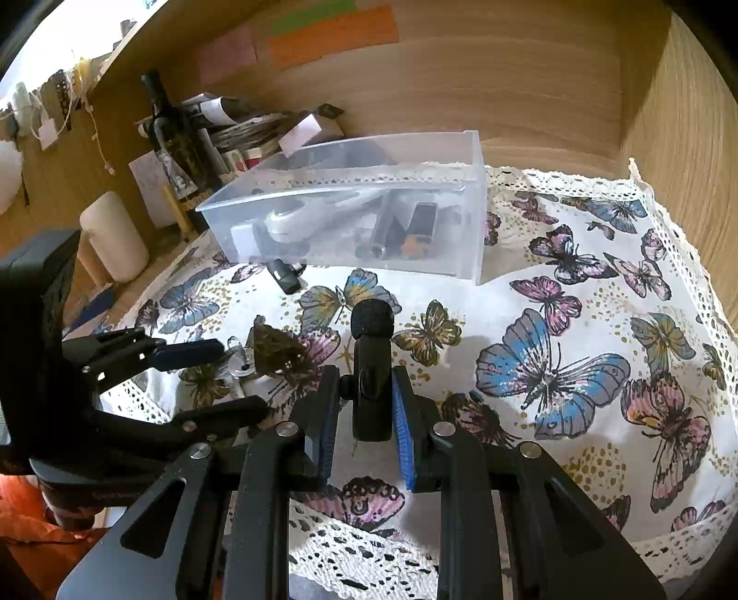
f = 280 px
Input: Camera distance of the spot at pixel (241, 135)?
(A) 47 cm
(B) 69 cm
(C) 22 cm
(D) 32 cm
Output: (D) 32 cm
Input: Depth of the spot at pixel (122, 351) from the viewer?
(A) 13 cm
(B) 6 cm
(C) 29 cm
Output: (A) 13 cm
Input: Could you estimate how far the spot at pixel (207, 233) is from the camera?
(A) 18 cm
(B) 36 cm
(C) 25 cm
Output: (B) 36 cm
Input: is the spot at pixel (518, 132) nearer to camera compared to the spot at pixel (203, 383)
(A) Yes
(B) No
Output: (B) No
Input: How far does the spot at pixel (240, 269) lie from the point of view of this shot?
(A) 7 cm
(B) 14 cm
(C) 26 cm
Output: (C) 26 cm
